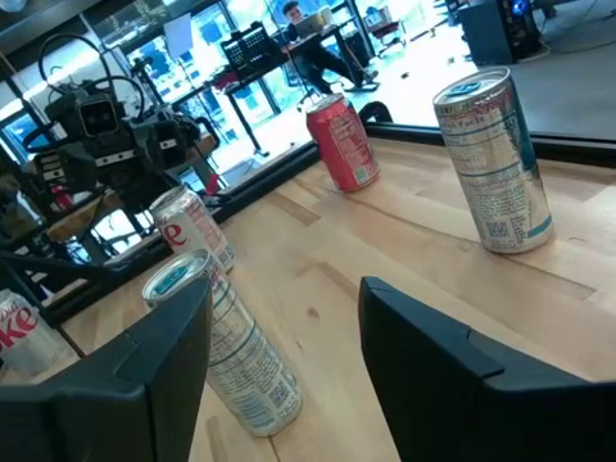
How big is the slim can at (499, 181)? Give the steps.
True size ≈ 13.9 cm
Opposite edges: (468, 76), (520, 251)
Size in the image = √((520 − 468)² + (251 − 76)²) = 183 px
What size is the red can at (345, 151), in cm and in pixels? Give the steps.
True size ≈ 12.5 cm
Opposite edges: (323, 99), (361, 186)
Size in the image = √((361 − 323)² + (186 − 99)²) = 95 px
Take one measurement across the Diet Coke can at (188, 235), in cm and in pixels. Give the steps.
True size ≈ 6.5 cm
Opposite edges: (170, 248), (213, 220)
Size in the image = √((213 − 170)² + (248 − 220)²) = 51 px
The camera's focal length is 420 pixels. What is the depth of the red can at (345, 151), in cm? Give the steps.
Depth = focal length × true size ÷ size in the image = 420 × 12.5 ÷ 95 = 55.3 cm
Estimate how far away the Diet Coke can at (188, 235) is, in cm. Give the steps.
Depth = focal length × true size ÷ size in the image = 420 × 6.5 ÷ 51 = 53.5 cm
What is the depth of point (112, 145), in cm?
53.9
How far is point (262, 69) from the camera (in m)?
3.50
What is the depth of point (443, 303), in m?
0.33
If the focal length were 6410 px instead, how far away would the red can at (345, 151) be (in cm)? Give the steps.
Depth = focal length × true size ÷ size in the image = 6410 × 12.5 ÷ 95 = 843.4 cm
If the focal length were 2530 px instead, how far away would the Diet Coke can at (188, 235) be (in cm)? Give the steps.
Depth = focal length × true size ÷ size in the image = 2530 × 6.5 ÷ 51 = 322.5 cm
